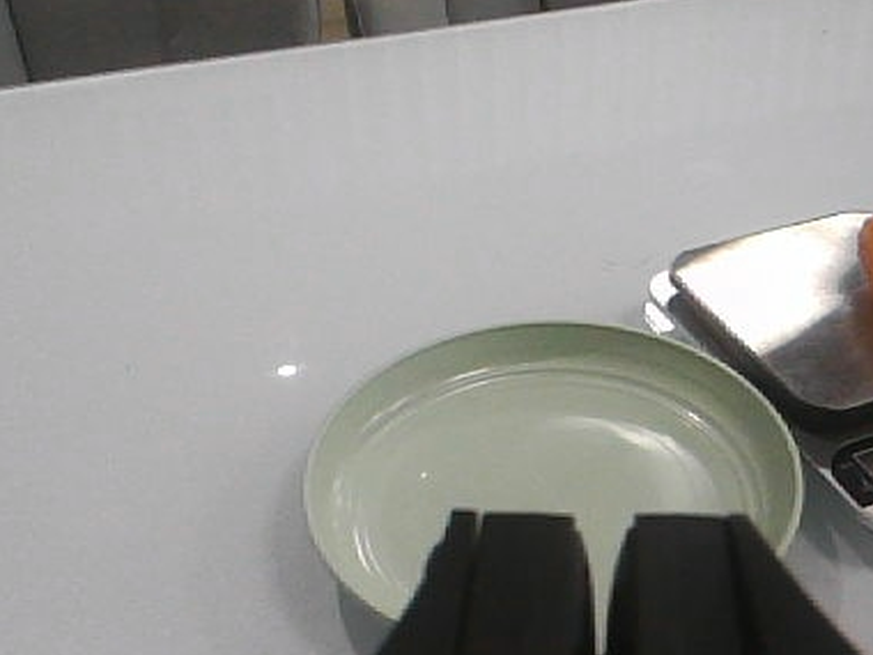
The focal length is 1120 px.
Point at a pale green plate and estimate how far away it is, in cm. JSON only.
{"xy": [605, 426], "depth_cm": 50.5}
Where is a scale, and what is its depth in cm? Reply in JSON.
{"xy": [777, 304], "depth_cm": 53.6}
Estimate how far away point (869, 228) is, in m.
0.536
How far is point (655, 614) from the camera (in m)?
0.097
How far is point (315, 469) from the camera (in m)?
0.446
